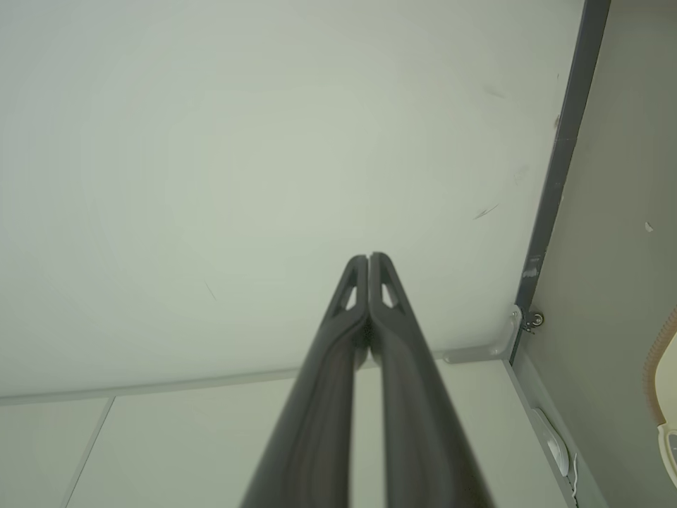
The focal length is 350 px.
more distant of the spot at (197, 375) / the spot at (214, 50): the spot at (197, 375)
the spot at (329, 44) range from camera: 21.8 inches
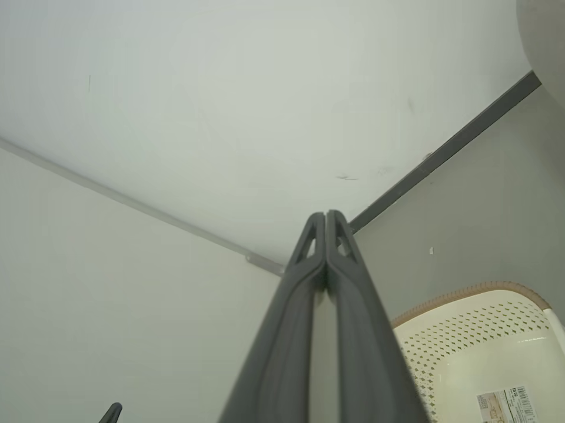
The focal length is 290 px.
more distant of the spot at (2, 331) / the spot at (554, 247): the spot at (2, 331)
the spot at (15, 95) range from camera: 29.4 inches
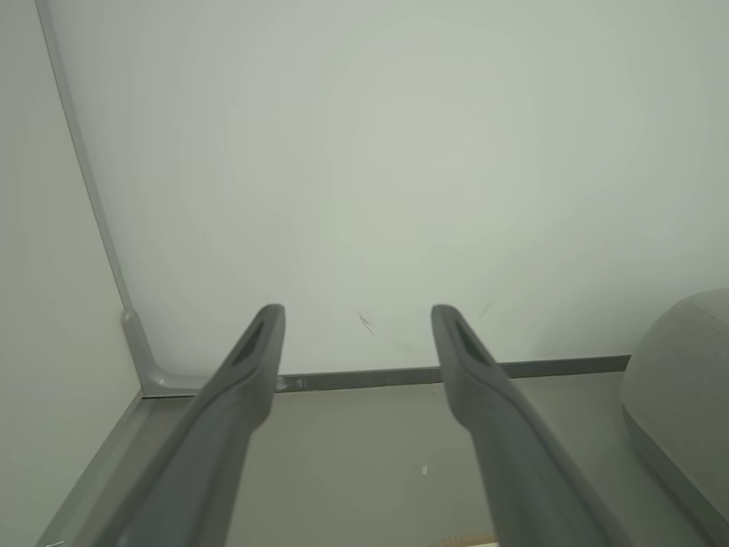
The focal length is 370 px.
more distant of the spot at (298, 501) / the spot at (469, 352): the spot at (298, 501)
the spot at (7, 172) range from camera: 18.2 inches
